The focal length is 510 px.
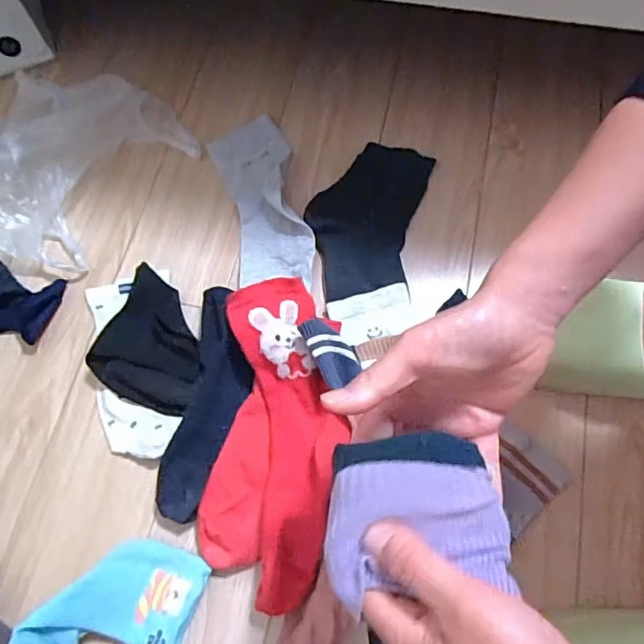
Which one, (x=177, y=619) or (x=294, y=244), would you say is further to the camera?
(x=294, y=244)

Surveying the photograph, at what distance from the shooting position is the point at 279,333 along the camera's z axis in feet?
1.510

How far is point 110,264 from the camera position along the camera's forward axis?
562mm

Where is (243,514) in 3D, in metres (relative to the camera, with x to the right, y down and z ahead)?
(-0.068, 0.166, 0.443)

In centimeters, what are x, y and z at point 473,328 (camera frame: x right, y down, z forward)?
(8.2, 0.3, 28.0)

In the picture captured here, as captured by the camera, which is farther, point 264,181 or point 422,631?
point 264,181

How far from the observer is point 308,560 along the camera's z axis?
41.5 cm

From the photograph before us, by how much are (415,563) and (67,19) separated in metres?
0.687

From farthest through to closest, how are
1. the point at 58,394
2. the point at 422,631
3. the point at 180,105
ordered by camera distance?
the point at 180,105
the point at 58,394
the point at 422,631

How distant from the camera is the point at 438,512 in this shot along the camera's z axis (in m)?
0.263

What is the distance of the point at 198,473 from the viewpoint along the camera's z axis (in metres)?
0.458

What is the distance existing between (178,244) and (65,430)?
0.223 meters

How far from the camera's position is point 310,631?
406mm

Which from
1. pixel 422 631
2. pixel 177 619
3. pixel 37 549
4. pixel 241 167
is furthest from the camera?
pixel 241 167

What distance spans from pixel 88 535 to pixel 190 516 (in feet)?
0.337

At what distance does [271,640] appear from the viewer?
0.429 m

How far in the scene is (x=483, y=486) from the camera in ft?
0.899

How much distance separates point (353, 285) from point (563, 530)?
0.291 m

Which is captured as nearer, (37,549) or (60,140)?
(37,549)

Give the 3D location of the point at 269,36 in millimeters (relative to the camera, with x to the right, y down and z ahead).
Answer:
(-54, -294, 530)

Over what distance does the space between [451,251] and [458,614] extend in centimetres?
39.4

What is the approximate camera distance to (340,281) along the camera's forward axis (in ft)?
1.740

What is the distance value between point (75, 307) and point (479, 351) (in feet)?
1.418
